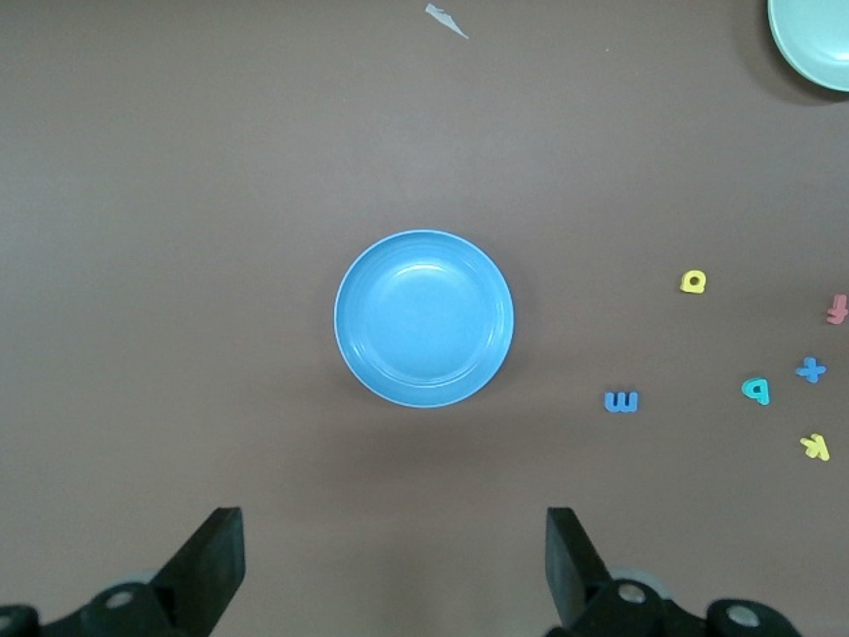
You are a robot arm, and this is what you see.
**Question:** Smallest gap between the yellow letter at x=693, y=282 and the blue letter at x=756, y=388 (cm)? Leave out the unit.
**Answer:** 11.7

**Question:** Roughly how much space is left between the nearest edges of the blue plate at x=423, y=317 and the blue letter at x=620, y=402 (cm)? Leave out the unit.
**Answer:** 13.1

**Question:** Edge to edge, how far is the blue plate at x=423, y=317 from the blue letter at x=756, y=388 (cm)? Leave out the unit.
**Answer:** 27.9

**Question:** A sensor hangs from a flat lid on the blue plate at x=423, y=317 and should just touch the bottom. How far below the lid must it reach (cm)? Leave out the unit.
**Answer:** 2.0

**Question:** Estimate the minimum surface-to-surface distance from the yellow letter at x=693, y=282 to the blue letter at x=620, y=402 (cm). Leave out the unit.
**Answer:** 12.6

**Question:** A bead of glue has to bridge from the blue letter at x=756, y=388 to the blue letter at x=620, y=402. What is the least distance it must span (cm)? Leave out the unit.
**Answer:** 12.0

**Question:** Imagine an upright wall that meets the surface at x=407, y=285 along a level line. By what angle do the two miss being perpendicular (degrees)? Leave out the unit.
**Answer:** 1

